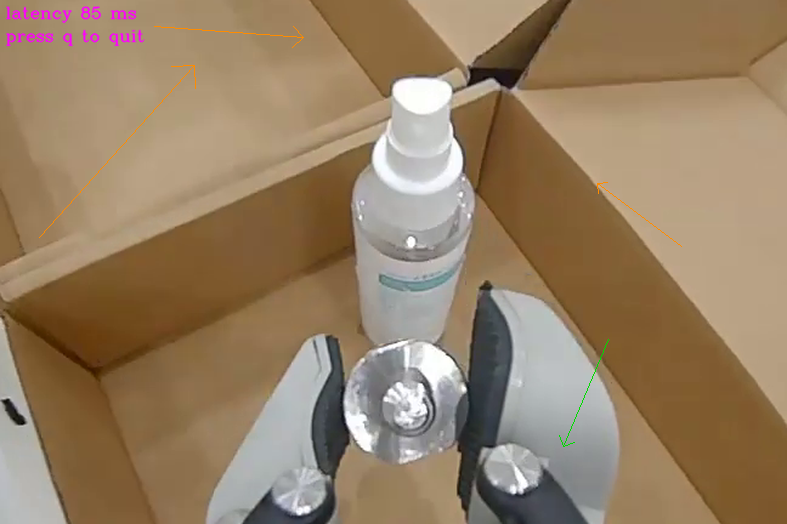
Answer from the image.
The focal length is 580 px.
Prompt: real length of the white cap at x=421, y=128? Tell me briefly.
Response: Probably 33 millimeters.

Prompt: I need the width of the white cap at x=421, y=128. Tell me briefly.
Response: 21 millimeters

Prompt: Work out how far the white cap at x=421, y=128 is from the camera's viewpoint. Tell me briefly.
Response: Close to 148 millimeters.

